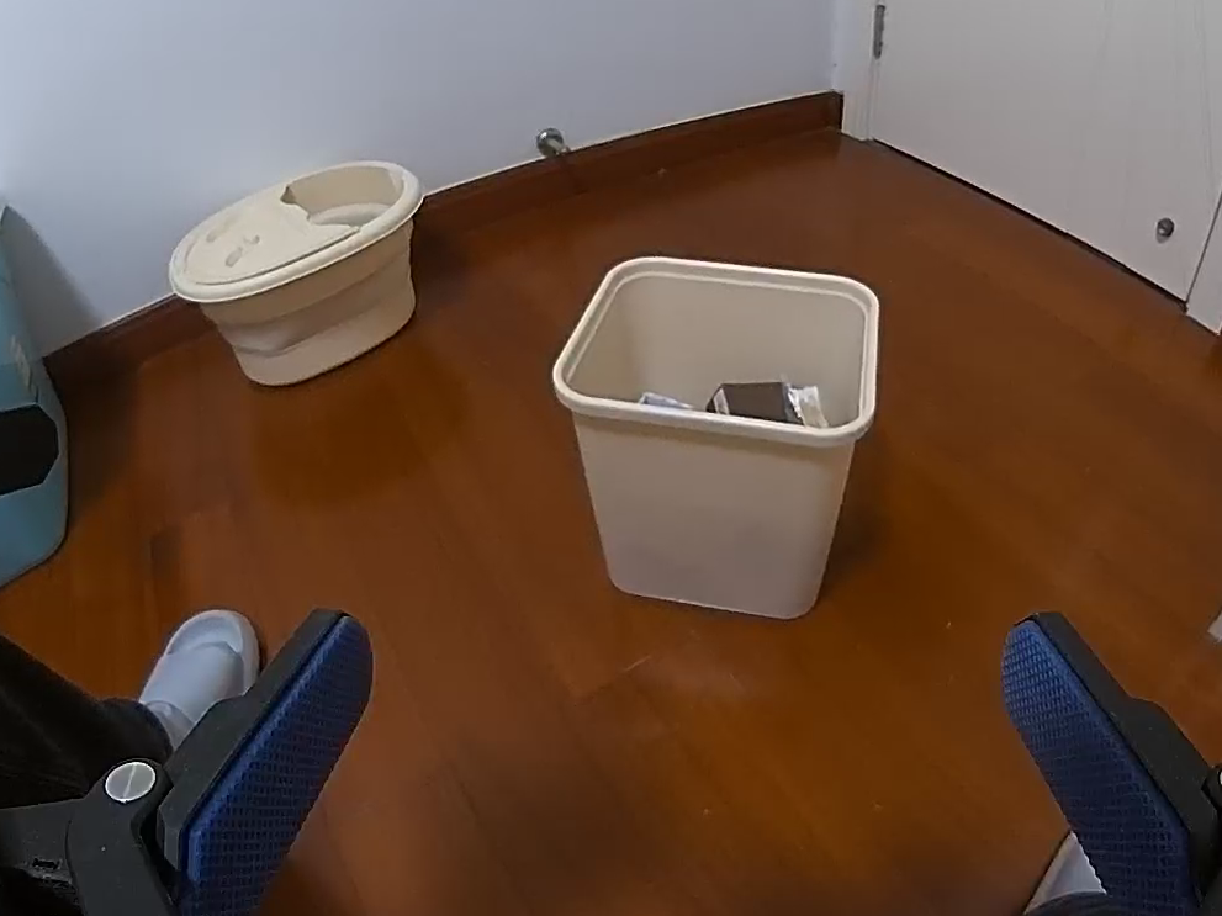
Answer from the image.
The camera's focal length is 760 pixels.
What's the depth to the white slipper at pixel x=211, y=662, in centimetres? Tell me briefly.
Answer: The depth of the white slipper at pixel x=211, y=662 is 61.9cm.
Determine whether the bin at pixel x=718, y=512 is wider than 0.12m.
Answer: yes
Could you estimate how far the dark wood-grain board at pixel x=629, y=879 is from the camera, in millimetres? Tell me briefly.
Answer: The distance from the camera to the dark wood-grain board at pixel x=629, y=879 is 542mm.
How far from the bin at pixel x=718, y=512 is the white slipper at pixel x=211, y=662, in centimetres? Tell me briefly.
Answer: The distance from the white slipper at pixel x=211, y=662 to the bin at pixel x=718, y=512 is 53.3cm.
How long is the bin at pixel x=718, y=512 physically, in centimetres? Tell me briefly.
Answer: Measured end to end, the bin at pixel x=718, y=512 is approximately 34.0cm.
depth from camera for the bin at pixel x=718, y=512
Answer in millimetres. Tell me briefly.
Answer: The bin at pixel x=718, y=512 appears at a camera distance of 645mm.
